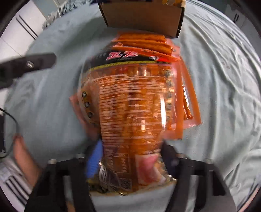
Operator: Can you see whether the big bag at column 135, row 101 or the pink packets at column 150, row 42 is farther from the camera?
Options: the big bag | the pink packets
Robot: the pink packets
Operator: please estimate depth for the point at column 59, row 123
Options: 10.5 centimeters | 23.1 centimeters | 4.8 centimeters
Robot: 10.5 centimeters
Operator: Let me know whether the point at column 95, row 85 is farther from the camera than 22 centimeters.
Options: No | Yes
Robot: No
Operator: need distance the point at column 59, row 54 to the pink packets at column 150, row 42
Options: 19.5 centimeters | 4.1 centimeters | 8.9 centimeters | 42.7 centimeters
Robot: 19.5 centimeters
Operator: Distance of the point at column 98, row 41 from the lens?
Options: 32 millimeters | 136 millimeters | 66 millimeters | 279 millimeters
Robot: 136 millimeters
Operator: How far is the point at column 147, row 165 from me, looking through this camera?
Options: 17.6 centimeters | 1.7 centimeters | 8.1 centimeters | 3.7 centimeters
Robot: 8.1 centimeters
